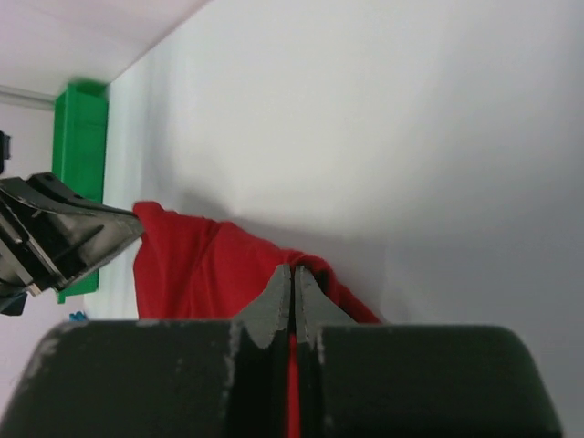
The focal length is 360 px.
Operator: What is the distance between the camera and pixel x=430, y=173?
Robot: Approximately 12.7 centimetres.
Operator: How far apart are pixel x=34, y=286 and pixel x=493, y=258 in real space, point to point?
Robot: Approximately 33.9 centimetres.
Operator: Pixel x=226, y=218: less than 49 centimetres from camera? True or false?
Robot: True.
